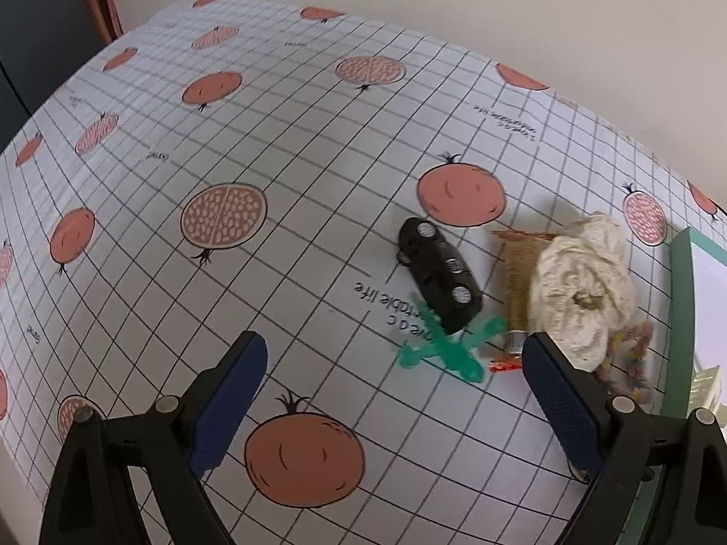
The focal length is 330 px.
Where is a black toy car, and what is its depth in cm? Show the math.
Location: (440, 275)
Endpoints: (417, 285), (461, 256)
Span in the image = √((461 - 417)² + (285 - 256)²) = 53 px
True span ≈ 3.2 cm
Depth = focal length · true span / span in the image = 330 · 3.2 / 53 = 19.9 cm
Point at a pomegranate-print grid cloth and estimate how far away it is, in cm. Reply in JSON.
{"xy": [231, 206], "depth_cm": 23.2}
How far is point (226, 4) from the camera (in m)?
0.423
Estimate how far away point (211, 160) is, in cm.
25.2
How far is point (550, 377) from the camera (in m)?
0.084
